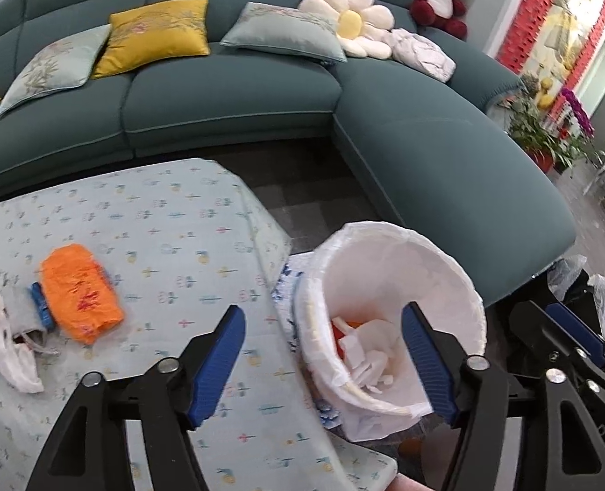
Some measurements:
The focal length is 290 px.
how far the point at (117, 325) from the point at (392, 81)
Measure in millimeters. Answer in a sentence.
Between the point at (117, 325) and the point at (392, 81), the distance is 1074 mm.
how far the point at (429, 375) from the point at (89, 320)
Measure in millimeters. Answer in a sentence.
Between the point at (429, 375) and the point at (89, 320), the distance is 314 mm.
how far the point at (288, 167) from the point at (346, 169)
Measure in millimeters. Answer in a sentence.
Between the point at (288, 167) and the point at (346, 169), the distance is 246 mm.
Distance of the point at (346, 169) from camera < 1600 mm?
yes
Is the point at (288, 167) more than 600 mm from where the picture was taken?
yes
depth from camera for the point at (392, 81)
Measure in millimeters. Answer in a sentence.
The distance from the camera to the point at (392, 81) is 894 mm.
